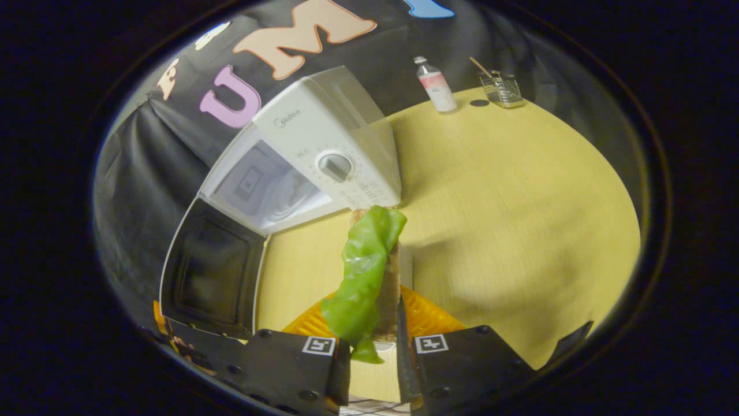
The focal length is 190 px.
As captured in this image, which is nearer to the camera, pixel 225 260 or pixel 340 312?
pixel 340 312

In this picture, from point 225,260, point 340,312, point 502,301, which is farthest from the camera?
point 225,260

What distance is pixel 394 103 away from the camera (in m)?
0.470

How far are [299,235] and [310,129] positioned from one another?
11.65 inches

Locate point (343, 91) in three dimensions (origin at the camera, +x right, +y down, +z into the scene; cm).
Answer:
(-4.0, -20.1, 21.2)

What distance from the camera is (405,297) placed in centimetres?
11.7

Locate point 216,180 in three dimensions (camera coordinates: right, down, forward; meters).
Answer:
(-0.312, -0.074, 0.268)

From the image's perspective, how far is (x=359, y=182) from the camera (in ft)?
0.802

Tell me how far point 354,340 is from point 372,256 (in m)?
0.058

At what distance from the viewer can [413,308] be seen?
0.103 meters

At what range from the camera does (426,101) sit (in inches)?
17.82

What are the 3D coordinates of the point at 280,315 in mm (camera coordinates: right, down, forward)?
(-192, 246, 302)

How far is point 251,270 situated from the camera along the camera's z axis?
15.22 inches

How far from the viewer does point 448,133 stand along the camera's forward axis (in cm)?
32.8

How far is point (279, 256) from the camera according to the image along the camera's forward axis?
408 millimetres

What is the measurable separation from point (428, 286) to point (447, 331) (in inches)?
5.41

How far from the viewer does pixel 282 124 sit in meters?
0.162

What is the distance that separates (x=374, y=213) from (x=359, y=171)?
0.124 meters

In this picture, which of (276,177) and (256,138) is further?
(276,177)

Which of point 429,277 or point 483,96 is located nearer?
point 429,277

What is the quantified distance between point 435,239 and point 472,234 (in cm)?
5.1

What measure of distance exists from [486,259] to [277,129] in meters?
0.291

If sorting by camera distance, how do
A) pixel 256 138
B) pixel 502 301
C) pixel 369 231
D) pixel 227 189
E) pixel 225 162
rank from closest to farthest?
pixel 369 231
pixel 502 301
pixel 256 138
pixel 225 162
pixel 227 189
